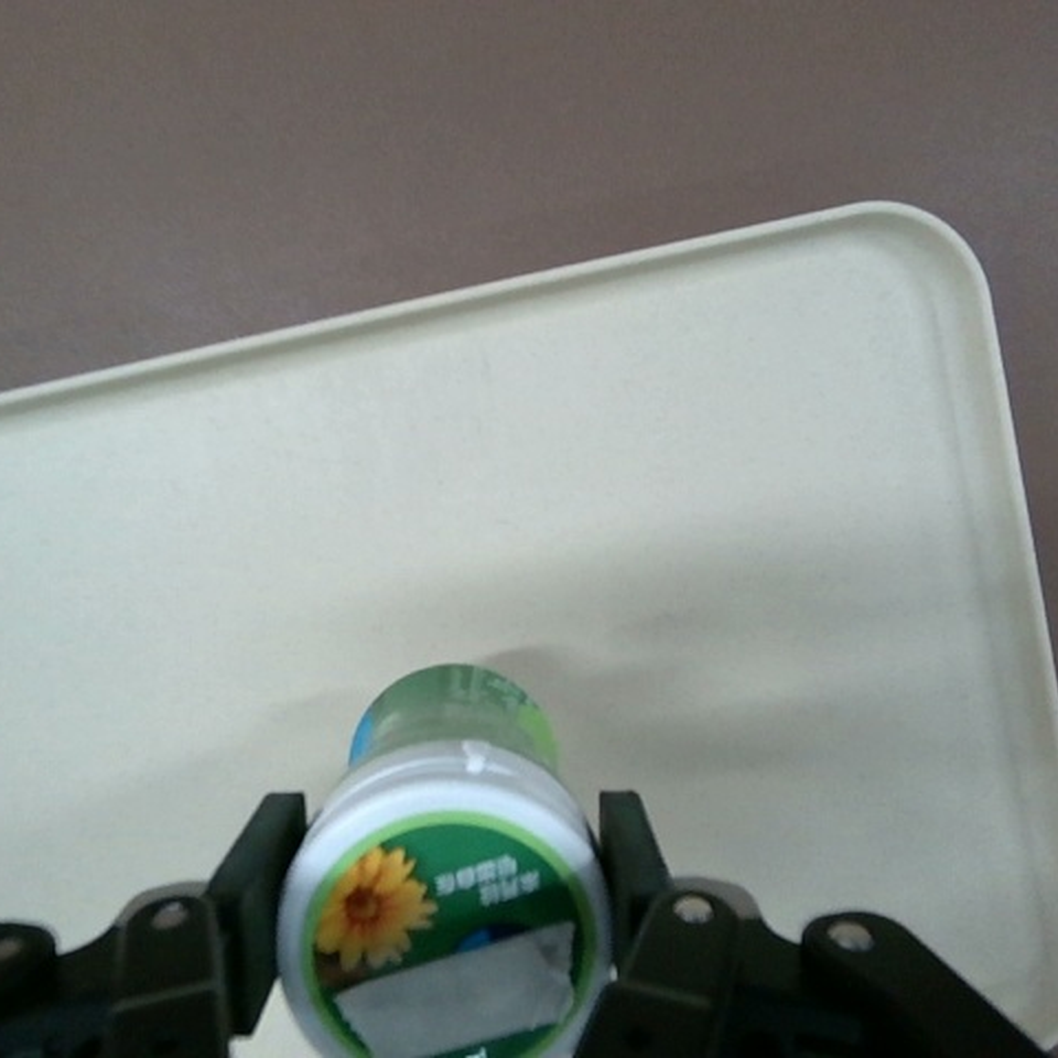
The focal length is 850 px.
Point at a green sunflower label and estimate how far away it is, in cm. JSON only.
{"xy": [450, 931], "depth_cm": 13.4}
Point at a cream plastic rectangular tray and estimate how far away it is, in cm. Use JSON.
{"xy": [697, 486], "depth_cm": 25.9}
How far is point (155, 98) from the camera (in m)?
0.250
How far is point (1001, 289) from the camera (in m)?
0.259
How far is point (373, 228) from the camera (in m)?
0.254
